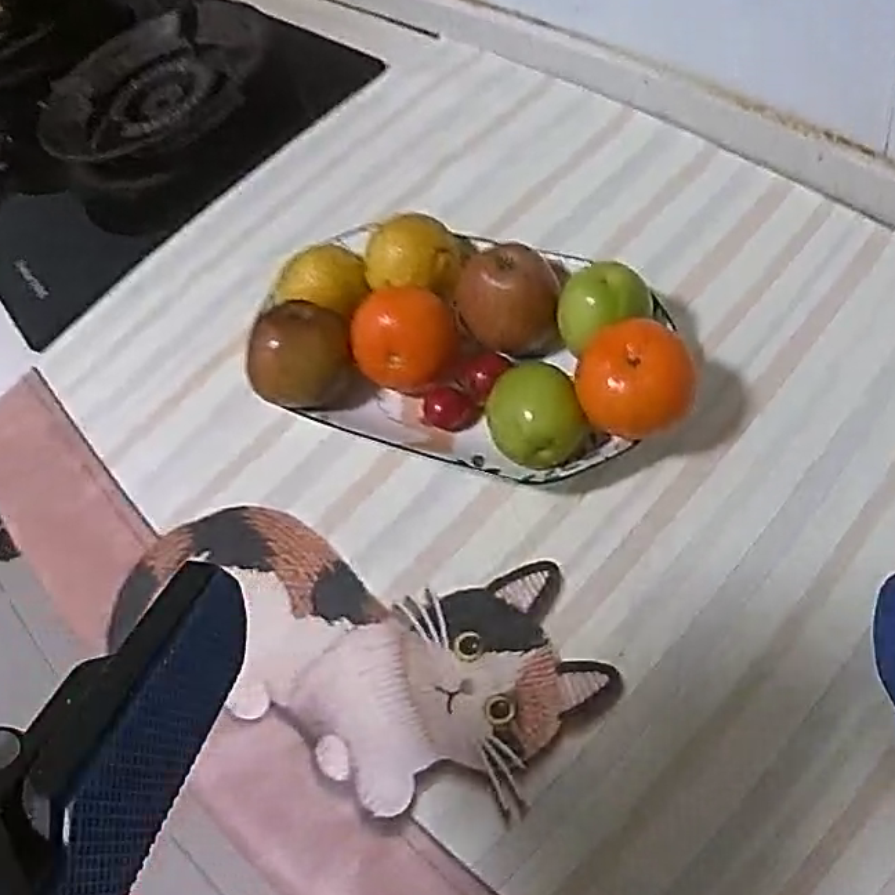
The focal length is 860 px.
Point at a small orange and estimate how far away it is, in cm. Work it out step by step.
Position in the image: (405, 325)
Endpoints: (350, 338), (457, 338)
Size in the image = 457 - 350 = 107 px
Real size: about 6.4 cm
Depth = focal length * real size / size in the image = 860 * 6.4 / 107 = 51.4 cm
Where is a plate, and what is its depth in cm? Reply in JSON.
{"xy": [390, 419], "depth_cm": 51.2}
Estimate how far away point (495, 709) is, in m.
0.410
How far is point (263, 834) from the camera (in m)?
0.376
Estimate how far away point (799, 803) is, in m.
0.360
